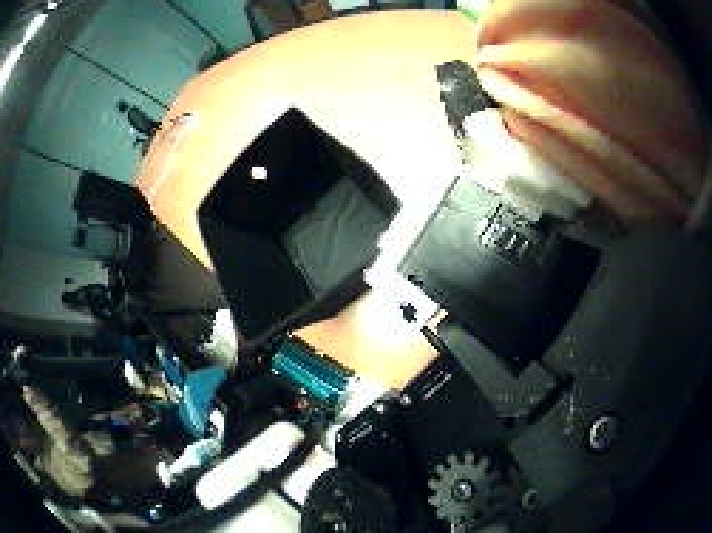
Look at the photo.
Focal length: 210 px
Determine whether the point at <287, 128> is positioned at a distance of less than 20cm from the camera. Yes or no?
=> no
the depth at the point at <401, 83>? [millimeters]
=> 522mm
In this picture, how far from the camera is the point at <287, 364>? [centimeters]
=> 61.2cm
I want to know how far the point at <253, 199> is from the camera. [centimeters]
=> 42.2cm
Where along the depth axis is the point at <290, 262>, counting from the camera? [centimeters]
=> 56.2cm
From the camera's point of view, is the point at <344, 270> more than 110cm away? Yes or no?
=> no
